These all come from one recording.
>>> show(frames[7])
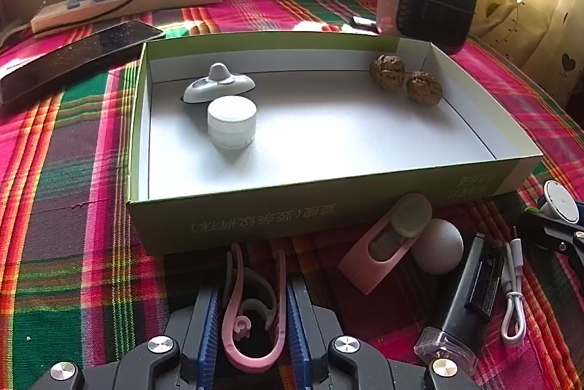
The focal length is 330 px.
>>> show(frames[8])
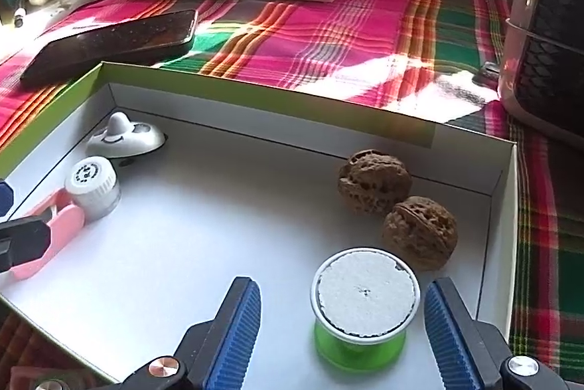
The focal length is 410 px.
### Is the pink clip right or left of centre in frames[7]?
Right.

